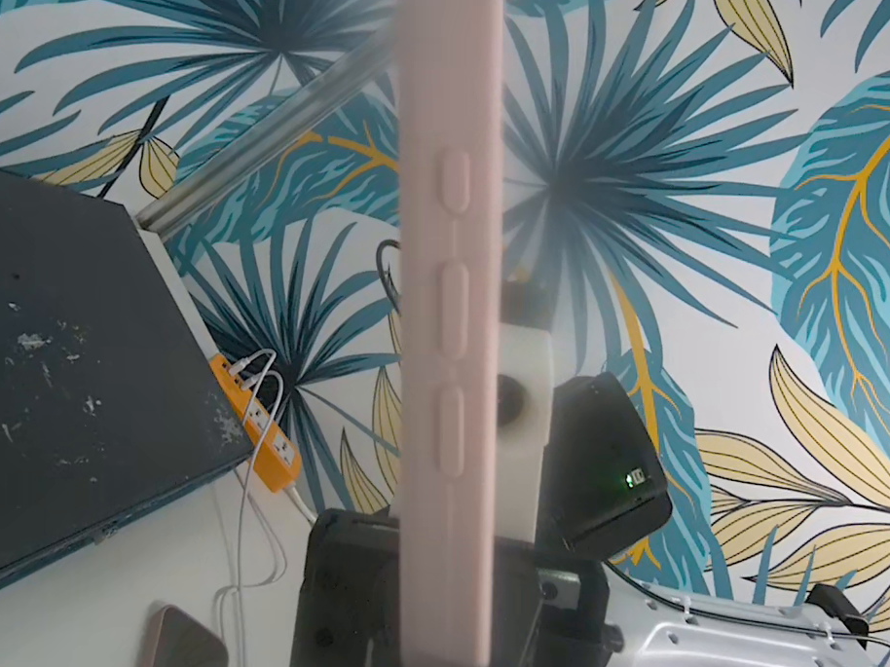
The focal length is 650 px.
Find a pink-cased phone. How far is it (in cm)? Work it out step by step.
Position in the image: (444, 433)
Edges: (404, 373), (496, 374)
Apparent size = sqrt((496 - 404)^2 + (374 - 373)^2) = 92 px
True size ≈ 1.0 cm
Depth = focal length * true size / apparent size = 650 * 1.0 / 92 = 7.1 cm
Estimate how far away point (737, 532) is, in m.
0.749
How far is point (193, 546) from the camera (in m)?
0.577
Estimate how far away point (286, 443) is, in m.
0.779
